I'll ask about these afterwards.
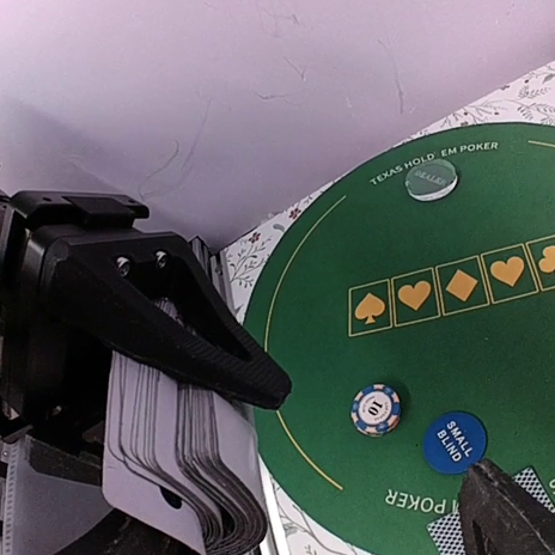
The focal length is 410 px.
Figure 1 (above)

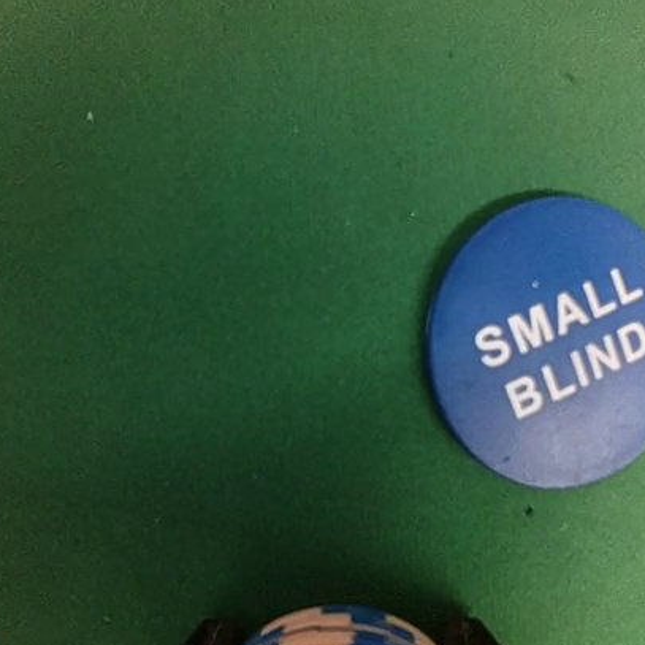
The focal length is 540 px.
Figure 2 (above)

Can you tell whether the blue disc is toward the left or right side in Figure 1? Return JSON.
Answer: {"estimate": "right"}
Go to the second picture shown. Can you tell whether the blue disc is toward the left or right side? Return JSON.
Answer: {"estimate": "right"}
